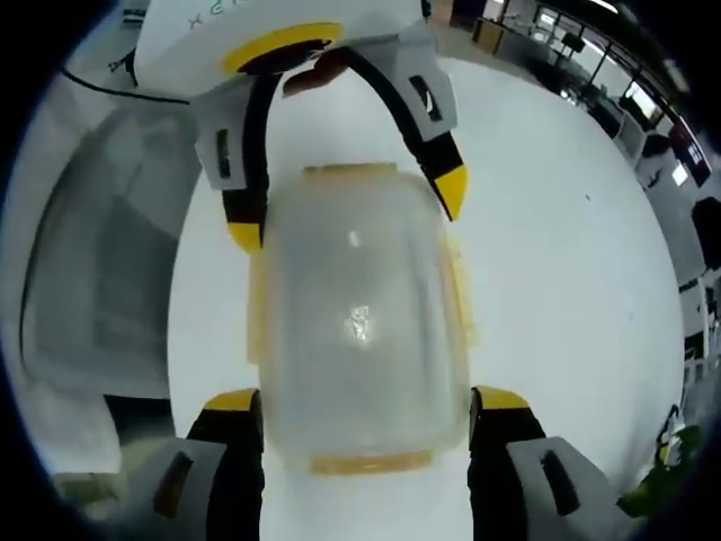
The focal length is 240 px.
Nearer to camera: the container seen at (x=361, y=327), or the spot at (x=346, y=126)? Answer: container seen at (x=361, y=327)
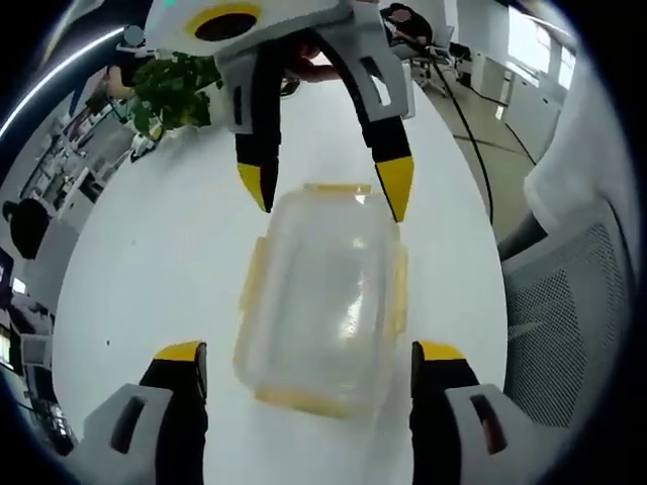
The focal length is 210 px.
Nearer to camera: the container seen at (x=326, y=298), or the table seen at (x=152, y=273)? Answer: container
